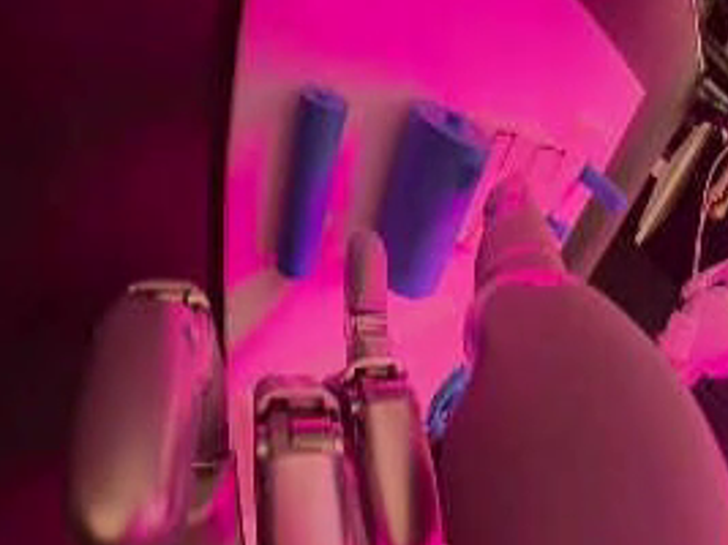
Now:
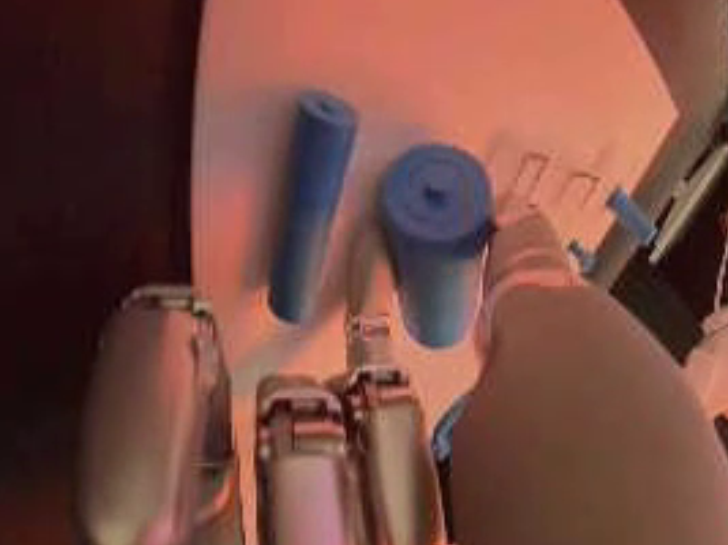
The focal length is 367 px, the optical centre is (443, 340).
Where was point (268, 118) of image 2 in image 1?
[279, 113]
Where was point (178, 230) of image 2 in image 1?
[203, 208]
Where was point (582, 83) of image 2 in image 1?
[545, 70]
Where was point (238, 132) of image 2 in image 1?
[255, 125]
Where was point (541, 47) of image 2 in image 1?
[505, 42]
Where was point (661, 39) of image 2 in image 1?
[621, 25]
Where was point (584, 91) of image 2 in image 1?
[548, 77]
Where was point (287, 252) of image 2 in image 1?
[296, 223]
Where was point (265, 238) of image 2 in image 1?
[275, 215]
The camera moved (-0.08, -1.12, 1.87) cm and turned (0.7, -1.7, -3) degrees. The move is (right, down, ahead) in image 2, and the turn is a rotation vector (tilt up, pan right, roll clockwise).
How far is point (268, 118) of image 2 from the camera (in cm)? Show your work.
Match in image 1: (279, 113)
Lens distortion: too large to triangulate
Estimated depth ≈ 7.2 cm
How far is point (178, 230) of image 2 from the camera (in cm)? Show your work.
Match in image 1: (203, 208)
Lens distortion: too large to triangulate
Estimated depth ≈ 7.3 cm
